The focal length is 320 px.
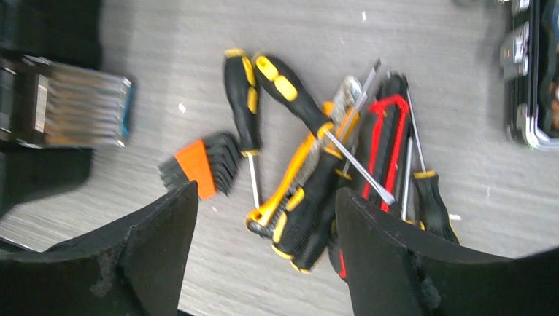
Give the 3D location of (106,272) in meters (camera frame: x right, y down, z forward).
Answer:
(-0.037, 0.025, 0.066)

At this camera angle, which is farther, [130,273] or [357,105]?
[357,105]

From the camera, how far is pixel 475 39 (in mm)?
228

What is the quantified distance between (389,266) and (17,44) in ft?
0.843

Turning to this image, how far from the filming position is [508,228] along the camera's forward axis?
0.231m

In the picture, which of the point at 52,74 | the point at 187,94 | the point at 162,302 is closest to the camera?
the point at 162,302

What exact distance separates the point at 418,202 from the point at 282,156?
0.112 m

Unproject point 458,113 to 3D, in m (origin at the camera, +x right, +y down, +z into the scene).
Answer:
(0.132, -0.033, 0.234)

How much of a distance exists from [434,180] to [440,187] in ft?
0.058

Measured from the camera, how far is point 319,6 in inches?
9.98

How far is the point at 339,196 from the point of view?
5.46 inches

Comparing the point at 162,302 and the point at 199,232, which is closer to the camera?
the point at 162,302

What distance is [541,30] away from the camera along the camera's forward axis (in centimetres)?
18.7

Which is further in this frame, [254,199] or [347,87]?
[254,199]

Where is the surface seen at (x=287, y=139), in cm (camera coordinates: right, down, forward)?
(0.6, -1.6, 26.6)

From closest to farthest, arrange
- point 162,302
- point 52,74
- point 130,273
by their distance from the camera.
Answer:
point 130,273
point 162,302
point 52,74

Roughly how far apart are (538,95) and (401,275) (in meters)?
0.183

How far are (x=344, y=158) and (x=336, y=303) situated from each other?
0.413 ft

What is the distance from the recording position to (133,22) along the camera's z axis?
29.6 centimetres

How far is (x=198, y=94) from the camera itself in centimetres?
28.4

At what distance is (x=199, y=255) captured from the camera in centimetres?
29.4

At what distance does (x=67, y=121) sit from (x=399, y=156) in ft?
0.855

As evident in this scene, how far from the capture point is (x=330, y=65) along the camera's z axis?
254 mm
